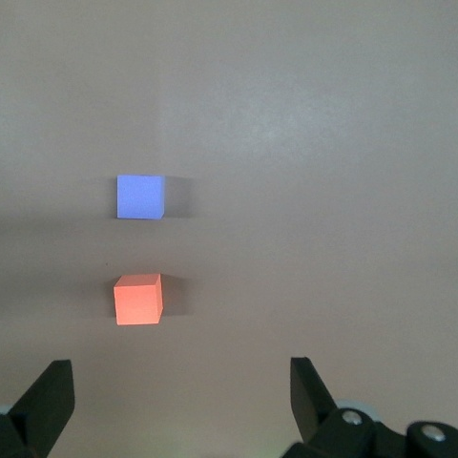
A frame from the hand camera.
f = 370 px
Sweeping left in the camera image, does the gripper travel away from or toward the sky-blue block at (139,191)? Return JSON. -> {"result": "toward"}
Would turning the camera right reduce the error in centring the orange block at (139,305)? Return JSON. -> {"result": "no"}
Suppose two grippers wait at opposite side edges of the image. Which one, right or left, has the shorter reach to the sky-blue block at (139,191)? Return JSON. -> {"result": "left"}
